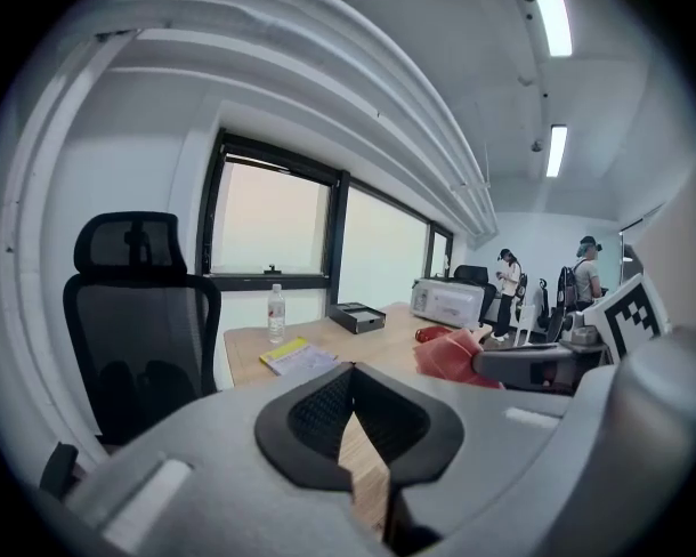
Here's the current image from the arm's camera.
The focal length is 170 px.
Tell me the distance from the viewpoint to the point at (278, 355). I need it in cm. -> 52.6
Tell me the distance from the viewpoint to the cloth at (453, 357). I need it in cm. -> 16.5
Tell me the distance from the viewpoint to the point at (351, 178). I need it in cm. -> 134.7
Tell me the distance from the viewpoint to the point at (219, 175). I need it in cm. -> 76.0
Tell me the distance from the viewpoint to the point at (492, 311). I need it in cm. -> 288.2
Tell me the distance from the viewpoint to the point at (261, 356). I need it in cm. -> 50.8
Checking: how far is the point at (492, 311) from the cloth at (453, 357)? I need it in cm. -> 397.6
